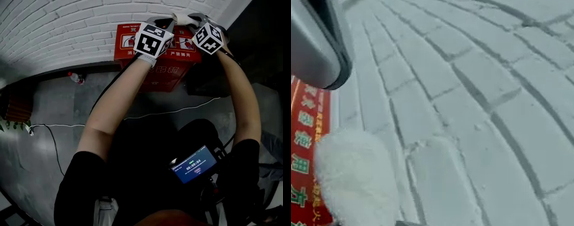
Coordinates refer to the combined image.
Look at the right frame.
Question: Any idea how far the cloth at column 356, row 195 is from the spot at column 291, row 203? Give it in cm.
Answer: 8.3 cm.

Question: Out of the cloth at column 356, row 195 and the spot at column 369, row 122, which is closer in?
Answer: The cloth at column 356, row 195.

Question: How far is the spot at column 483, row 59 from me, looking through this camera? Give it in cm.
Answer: 26.8 cm.

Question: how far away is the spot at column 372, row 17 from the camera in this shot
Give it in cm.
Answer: 60.2 cm.

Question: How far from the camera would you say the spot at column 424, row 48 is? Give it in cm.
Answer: 33.6 cm.

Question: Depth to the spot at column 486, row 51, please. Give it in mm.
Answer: 275 mm.

